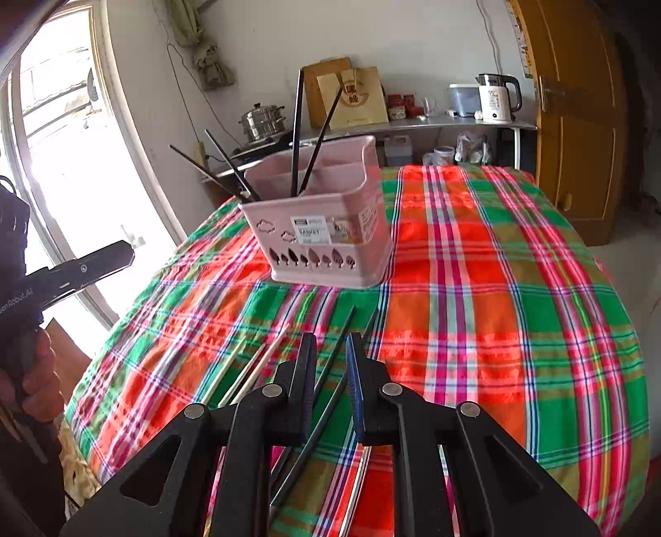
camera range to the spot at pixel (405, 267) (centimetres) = 27.5
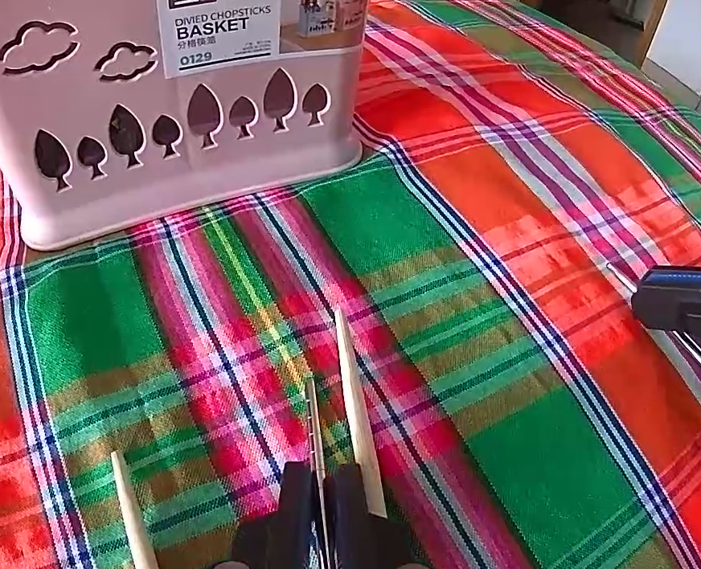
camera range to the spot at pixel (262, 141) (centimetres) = 18.2
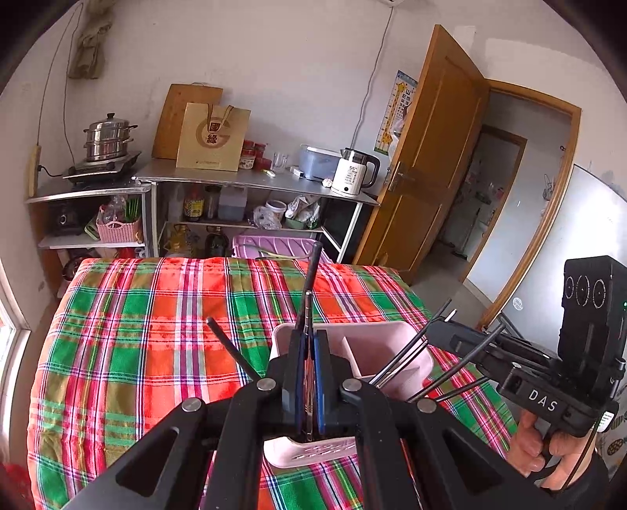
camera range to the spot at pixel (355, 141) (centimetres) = 144.5
